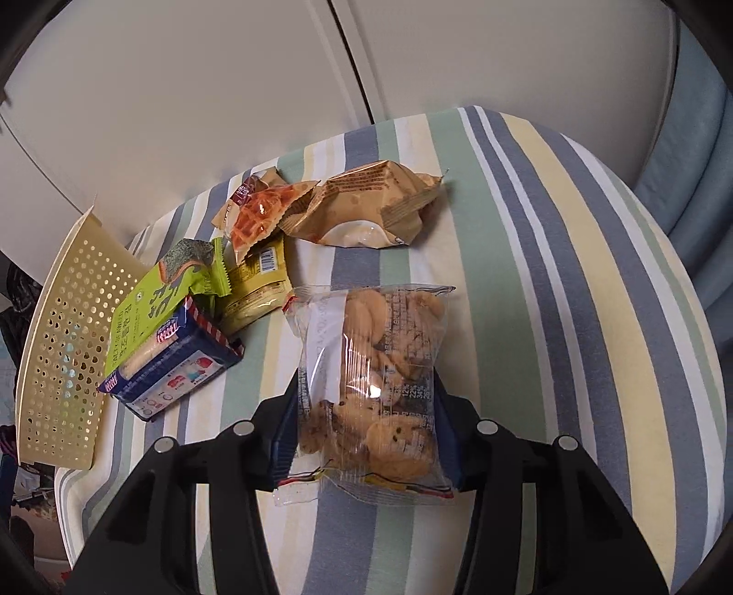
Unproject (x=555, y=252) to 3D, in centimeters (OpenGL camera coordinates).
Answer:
(11.4, 3.0, -13.9)

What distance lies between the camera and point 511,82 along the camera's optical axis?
0.188 meters

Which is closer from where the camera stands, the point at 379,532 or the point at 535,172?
the point at 379,532

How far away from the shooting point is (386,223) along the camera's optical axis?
140 mm

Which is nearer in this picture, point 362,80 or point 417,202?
point 417,202

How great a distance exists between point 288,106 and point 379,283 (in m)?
0.205

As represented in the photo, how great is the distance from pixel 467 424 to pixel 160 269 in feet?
0.764

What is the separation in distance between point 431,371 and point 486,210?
120 millimetres

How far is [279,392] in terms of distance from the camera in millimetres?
149

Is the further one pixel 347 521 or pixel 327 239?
pixel 327 239

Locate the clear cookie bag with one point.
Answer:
(371, 366)

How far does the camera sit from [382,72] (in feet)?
0.637

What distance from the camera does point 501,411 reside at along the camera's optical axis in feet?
0.372

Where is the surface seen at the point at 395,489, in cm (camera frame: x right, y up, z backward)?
(1.1, -6.8, -8.7)

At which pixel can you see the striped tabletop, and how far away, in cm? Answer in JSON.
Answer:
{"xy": [573, 275], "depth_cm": 13.0}

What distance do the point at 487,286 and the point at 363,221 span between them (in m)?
0.082

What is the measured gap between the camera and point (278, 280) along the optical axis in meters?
0.171

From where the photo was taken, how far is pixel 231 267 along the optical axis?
18.5cm

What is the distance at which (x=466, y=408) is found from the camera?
87 mm
